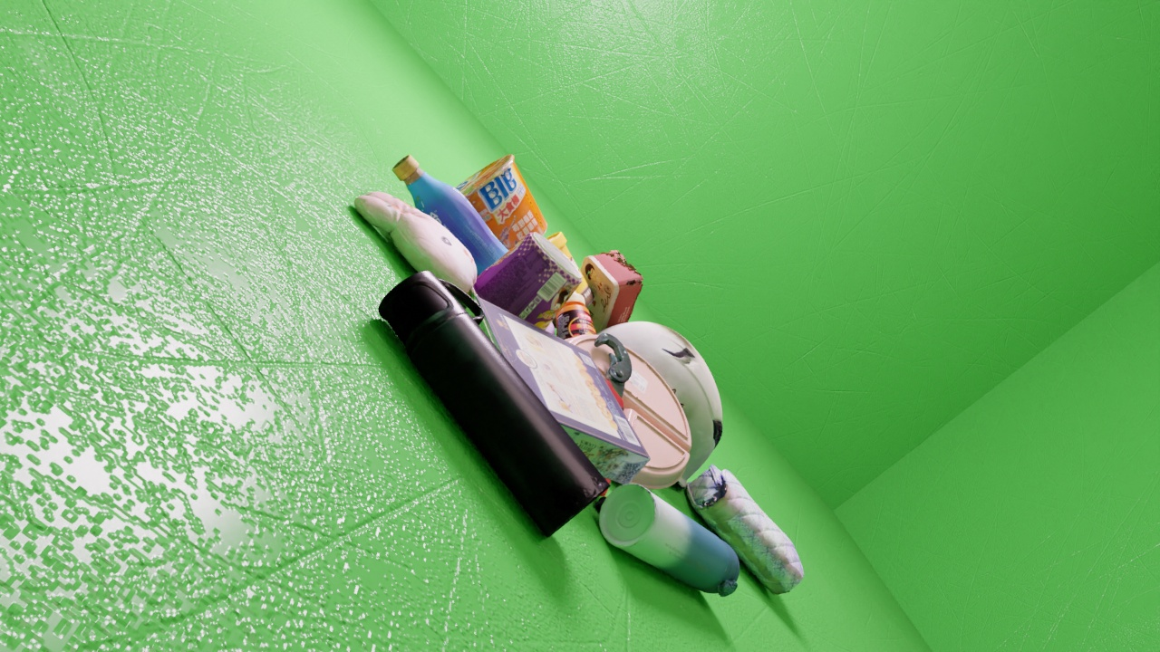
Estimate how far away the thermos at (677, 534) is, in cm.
87.6
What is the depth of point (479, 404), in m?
0.676
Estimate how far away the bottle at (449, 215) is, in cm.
105.0
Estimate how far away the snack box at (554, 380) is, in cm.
86.6
